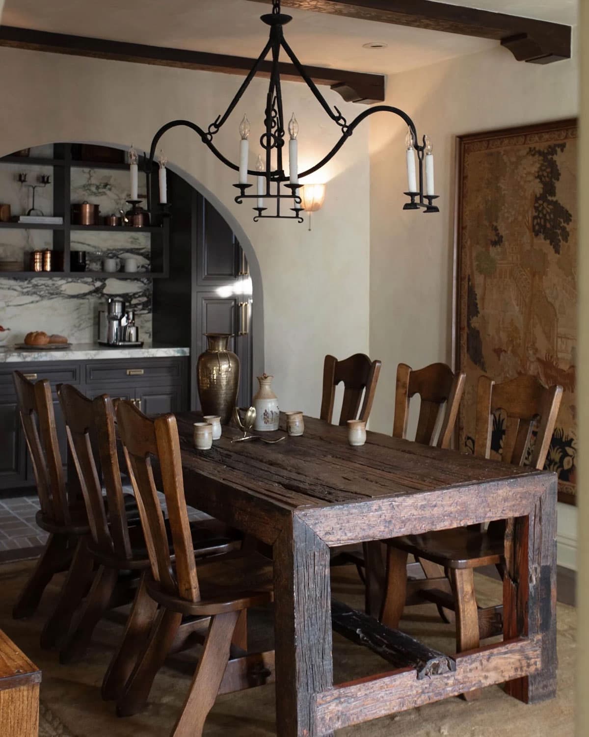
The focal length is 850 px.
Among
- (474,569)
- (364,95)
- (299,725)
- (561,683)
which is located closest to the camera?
(299,725)

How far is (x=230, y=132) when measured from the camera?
5.43m

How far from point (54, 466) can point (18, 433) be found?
8.26 feet

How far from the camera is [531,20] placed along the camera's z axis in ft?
14.3

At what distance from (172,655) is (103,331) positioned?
3774mm

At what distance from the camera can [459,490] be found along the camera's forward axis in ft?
8.80

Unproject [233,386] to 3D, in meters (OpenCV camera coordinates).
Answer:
(-0.27, 0.08, 3.84)

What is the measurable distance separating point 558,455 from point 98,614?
2.56 metres

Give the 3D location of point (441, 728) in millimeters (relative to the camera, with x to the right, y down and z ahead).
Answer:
(471, 1153, 2725)

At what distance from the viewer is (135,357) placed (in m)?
6.14

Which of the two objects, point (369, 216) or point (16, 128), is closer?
point (16, 128)

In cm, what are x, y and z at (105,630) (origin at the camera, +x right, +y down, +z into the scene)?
(-79, 110, 357)

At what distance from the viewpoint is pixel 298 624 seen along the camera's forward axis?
238cm

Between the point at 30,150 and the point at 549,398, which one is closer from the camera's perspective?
the point at 549,398

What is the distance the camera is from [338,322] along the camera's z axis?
5895 mm

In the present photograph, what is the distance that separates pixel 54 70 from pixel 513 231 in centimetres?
280

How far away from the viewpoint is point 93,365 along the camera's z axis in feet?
19.6

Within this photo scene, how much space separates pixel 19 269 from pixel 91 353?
87 cm

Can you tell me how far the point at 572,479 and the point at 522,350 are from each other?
0.77 m

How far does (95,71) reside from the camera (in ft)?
16.5

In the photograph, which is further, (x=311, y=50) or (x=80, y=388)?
(x=80, y=388)

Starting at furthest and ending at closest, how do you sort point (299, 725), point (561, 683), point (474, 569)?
point (474, 569)
point (561, 683)
point (299, 725)

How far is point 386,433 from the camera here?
19.6 ft
